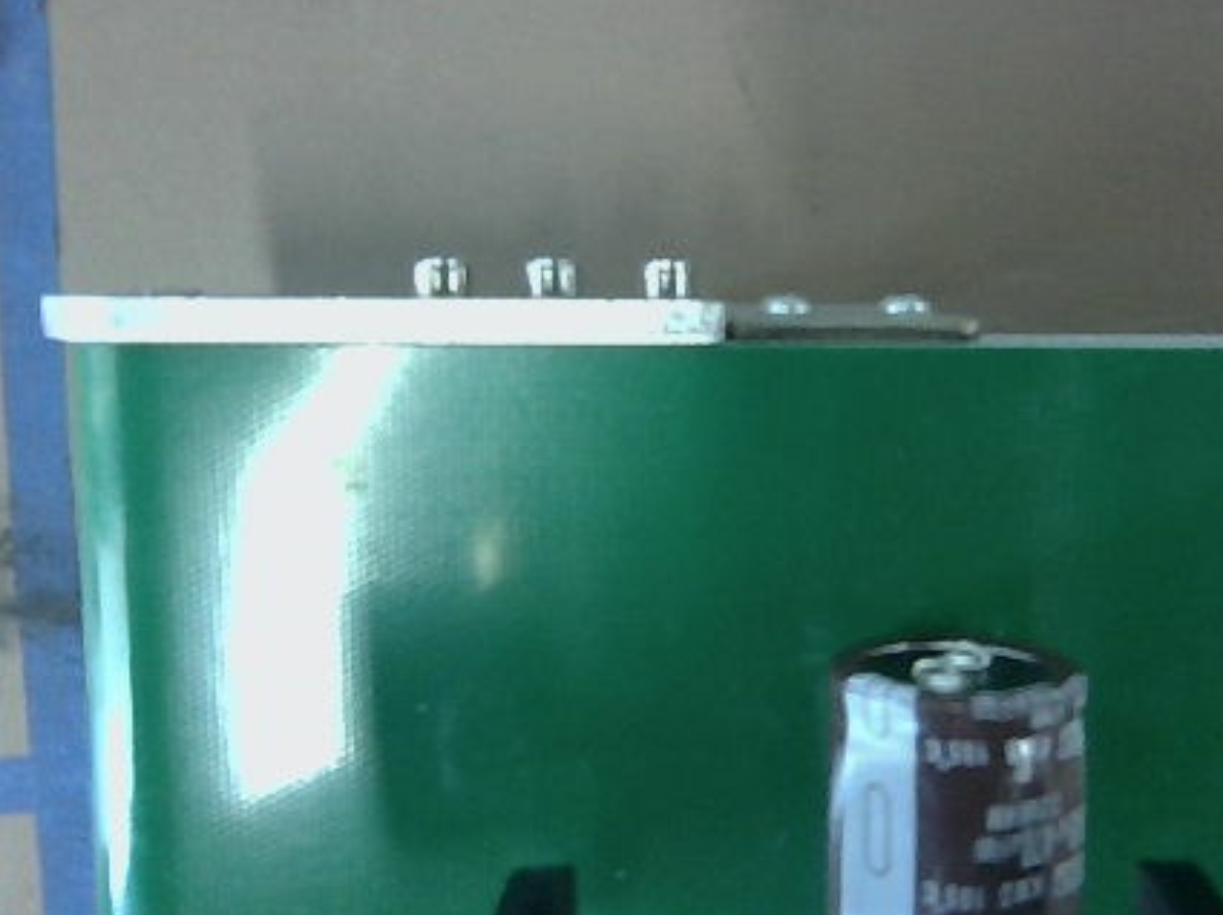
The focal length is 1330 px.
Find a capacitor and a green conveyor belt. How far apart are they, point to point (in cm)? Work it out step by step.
Capacitor: pixel (959, 881), depth ≈ 15.4 cm
Green conveyor belt: pixel (536, 617), depth ≈ 16.7 cm
Gap in the image plane ≈ 5.9 cm
Depth gap = 16.7 - 15.4 = 1.3 cm
Straight-line distance = √(gap in the image plane² + depth gap²) = √(5.9² + 1.3²) = 6.0 cm
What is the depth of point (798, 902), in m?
0.175
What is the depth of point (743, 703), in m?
0.171
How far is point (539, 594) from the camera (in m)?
0.167
